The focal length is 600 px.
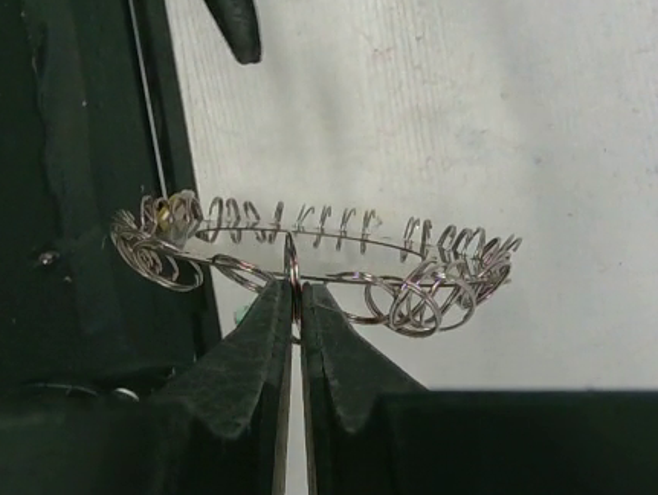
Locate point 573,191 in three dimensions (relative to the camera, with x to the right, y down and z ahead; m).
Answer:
(0.146, -0.034, 0.364)

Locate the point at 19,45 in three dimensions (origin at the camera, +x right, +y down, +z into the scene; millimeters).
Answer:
(-192, -125, 358)

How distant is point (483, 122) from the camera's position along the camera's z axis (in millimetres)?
360

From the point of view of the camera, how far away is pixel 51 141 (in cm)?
36.4

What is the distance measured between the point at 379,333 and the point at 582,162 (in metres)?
0.159

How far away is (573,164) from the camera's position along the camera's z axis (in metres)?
0.362

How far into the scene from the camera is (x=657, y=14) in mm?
354

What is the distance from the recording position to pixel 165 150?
36.5cm

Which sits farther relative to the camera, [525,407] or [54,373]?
[54,373]

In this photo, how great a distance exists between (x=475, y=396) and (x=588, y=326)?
37.0 centimetres

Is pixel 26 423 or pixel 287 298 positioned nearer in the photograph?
pixel 26 423

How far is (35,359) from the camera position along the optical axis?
1.230ft

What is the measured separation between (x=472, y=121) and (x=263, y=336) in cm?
28.8

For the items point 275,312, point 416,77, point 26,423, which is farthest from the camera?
point 416,77

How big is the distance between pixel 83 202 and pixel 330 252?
0.157 meters

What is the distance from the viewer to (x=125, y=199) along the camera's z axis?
14.46 inches

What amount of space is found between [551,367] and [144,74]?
1.008 ft

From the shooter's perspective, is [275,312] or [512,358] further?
[512,358]

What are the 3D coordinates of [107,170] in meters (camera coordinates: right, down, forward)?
(-0.137, -0.048, 0.366)

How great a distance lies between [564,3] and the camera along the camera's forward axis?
35.4cm

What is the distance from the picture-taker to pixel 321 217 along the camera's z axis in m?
0.366

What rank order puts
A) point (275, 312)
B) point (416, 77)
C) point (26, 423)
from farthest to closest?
point (416, 77) > point (275, 312) > point (26, 423)

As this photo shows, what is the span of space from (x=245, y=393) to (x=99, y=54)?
33.8cm
